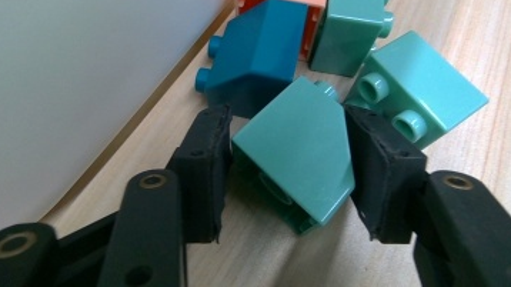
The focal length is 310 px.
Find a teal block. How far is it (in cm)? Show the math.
Location: (294, 152)
Opposite edges: (264, 109), (345, 198)
Size in the image = √((345 - 264)² + (198 - 109)²) = 120 px
Actual size ≈ 2.9 cm
Depth = focal length × actual size / size in the image = 310 × 2.9 / 120 = 7.5 cm
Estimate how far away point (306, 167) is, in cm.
8.0
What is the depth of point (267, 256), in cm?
9.7
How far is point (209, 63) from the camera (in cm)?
12.8
